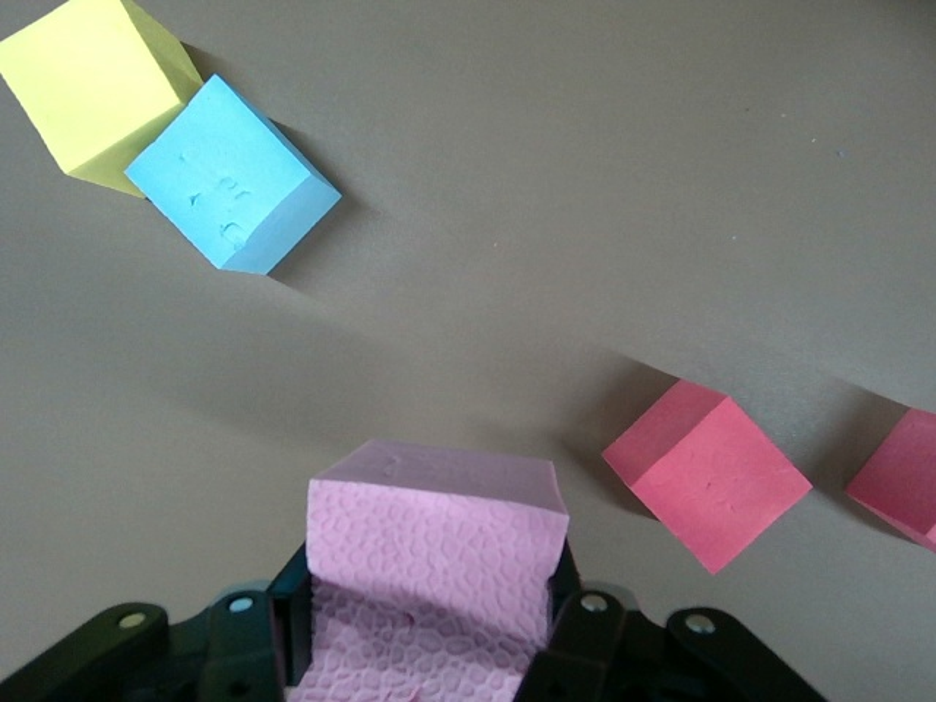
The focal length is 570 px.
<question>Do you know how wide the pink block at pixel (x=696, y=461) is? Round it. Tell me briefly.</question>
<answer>3 inches wide.</answer>
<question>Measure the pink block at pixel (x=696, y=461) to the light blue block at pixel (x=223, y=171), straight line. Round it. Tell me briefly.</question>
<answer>About 10 inches apart.</answer>
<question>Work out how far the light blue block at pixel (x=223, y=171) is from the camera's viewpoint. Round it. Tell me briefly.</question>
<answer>About 10 inches from the camera.</answer>
